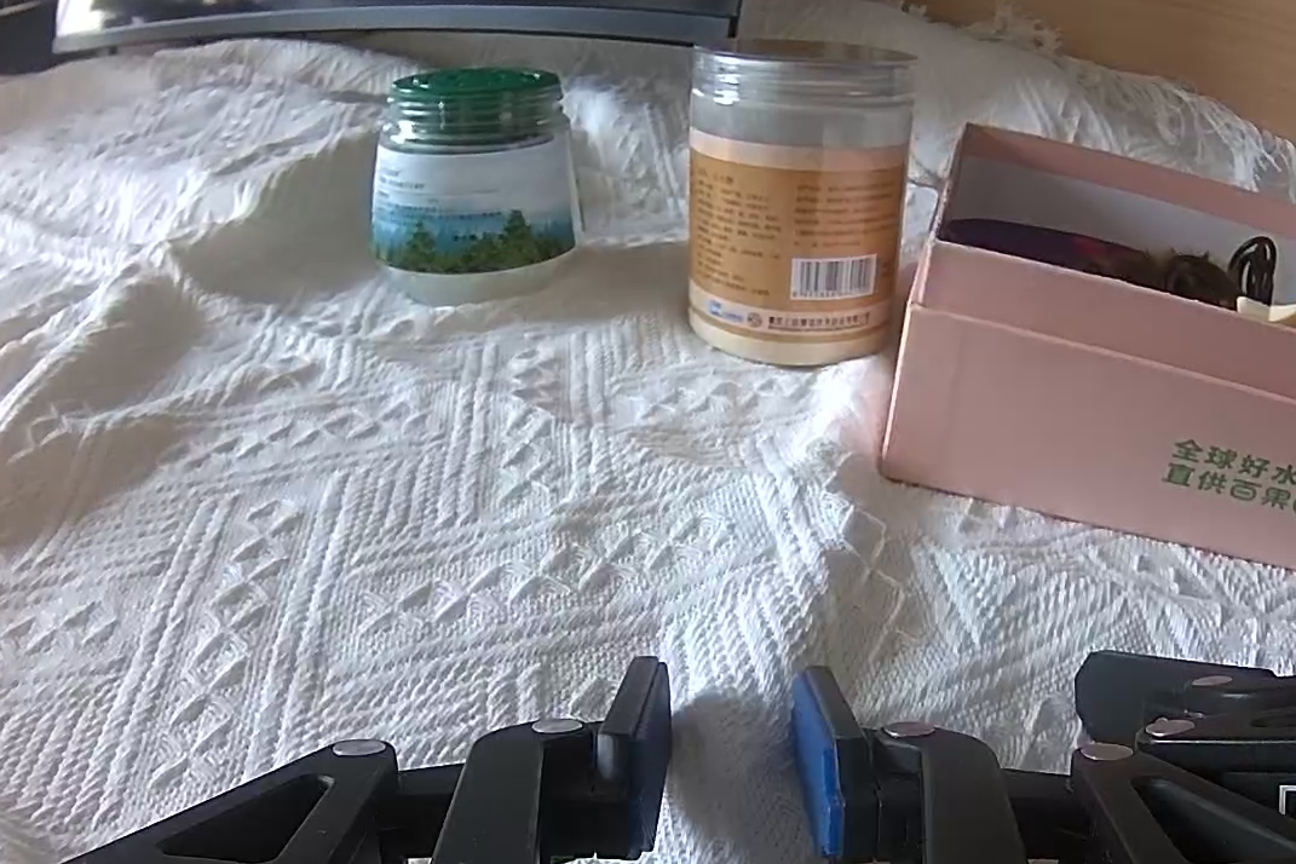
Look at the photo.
Of the orange label near <796, 207> and the green-lidded jar near <476, 184>, how many sit further right in the photo than the green-lidded jar near <476, 184>: one or none?
=> One
Viewed upside down, would the green-lidded jar near <476, 184> look higher in the photo than the white woven throw near <265, 472>?
=> No
Cutting the photo along a vertical line between the white woven throw near <265, 472> and the green-lidded jar near <476, 184>, which half, right or left, would the white woven throw near <265, 472> end up in?
=> Left
To grab the white woven throw near <265, 472> from the side while staying clear of the orange label near <796, 207>, approach from its right or left side, camera's view?
=> Left
Using the usual image convention with the origin at the top-left corner, which has a greater row index: the orange label near <796, 207> or the white woven throw near <265, 472>?
=> The white woven throw
